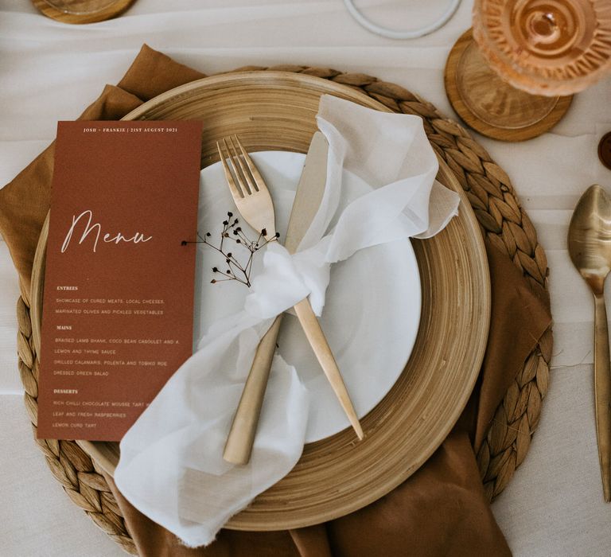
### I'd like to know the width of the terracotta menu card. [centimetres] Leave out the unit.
9.7

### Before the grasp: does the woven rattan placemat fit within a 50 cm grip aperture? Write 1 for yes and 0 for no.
1

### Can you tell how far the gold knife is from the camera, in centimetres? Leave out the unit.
51.6

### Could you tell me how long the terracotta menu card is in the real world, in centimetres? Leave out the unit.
21.3

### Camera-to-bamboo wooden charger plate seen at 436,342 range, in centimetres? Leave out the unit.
53.2

